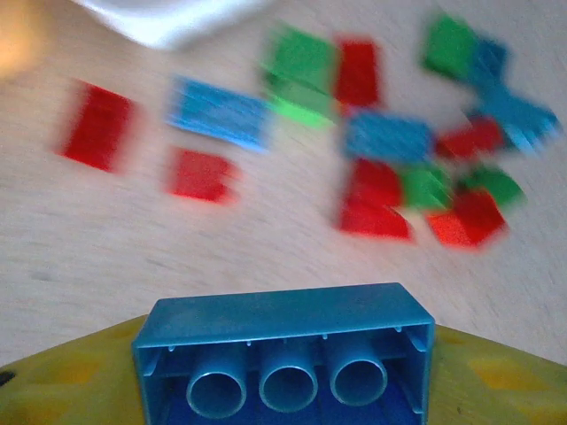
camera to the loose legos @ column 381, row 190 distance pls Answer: 24.3 cm.
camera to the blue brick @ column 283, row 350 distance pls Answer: 7.9 cm.
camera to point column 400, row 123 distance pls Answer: 24.8 cm.
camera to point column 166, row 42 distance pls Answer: 22.7 cm.
